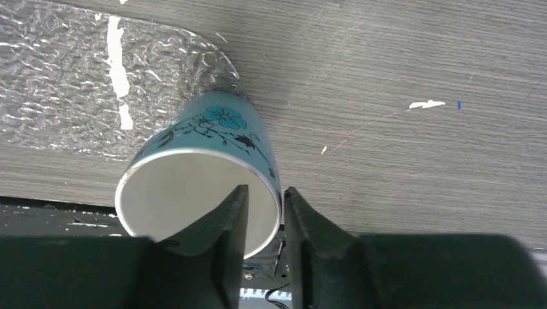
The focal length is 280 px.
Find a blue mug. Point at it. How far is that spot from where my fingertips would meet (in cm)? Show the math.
Where the fingertips would meet: pixel (264, 191), depth ≈ 14.9 cm
Blue mug: pixel (171, 194), depth ≈ 15.8 cm
Forward = object depth - fingertip depth = 15.8 - 14.9 = 0.9 cm
Right of the fingertips ≈ -5.3 cm
Down from the fingertips ≈ 0.3 cm
Total distance = √(forward² + right² + down²) = √(0.9² + (-5.3)² + 0.3²) = 5.4 cm
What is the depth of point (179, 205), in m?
0.159
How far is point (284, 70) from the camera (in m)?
0.208
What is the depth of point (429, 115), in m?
0.231
